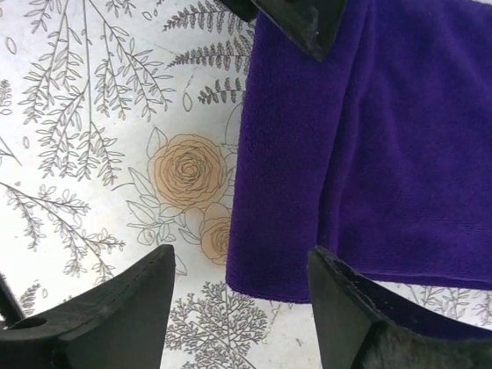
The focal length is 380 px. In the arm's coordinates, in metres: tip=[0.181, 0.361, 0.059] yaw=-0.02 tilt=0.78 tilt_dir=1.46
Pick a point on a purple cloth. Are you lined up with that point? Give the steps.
Purple cloth: pixel (426, 142)
Going straight down, the gripper lands at: (234, 237)
Gap right in the image ≈ 0.100 m
Gap up in the image ≈ 0.046 m
Image right, in the arm's axes = (cos(yaw), sin(yaw)) = (cos(-0.02), sin(-0.02)) = (1.000, -0.020)
Image up, in the arm's axes = (-sin(yaw), cos(yaw)) = (0.020, 1.000)
Move = gap right × image right + gap up × image up = 0.100 × (1.000, -0.020) + 0.046 × (0.020, 1.000) = (0.101, 0.044) m
Goal = tip + move = (0.181, 0.361) + (0.101, 0.044) = (0.282, 0.405) m
Distance to move = √(0.101² + 0.044²) = 0.110 m
Lined up (within 0.02 m)? 0.110 ≥ 0.02, so no
